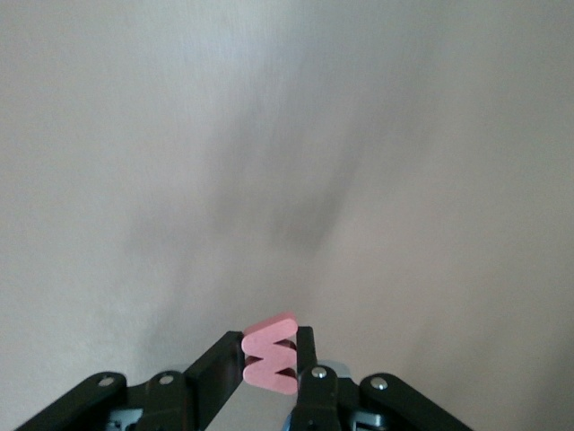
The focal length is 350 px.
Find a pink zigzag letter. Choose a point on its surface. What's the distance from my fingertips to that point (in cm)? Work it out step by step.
Where the fingertips would meet: at (266, 343), depth ≈ 16.4 cm
Pink zigzag letter: at (270, 353), depth ≈ 14.9 cm
Ahead = object depth − fingertip depth = 14.9 − 16.4 = -1.5 cm
Right of the fingertips ≈ 0.3 cm
Down from the fingertips ≈ -0.1 cm
Total distance = √(ahead² + right² + down²) = √((-1.5)² + 0.3² + (-0.1)²) = 1.5 cm
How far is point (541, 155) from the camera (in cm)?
24.8
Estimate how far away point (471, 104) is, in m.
0.232
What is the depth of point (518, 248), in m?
0.259
